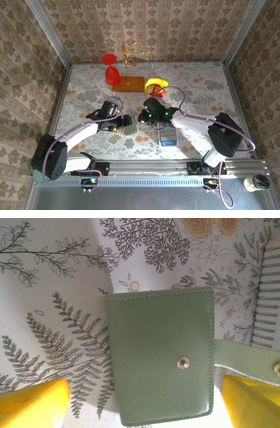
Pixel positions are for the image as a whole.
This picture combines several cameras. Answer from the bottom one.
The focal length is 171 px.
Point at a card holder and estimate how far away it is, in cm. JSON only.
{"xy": [160, 356], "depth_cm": 12.0}
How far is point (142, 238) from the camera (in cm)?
12.9
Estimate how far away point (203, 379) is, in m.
0.128
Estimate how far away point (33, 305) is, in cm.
10.2
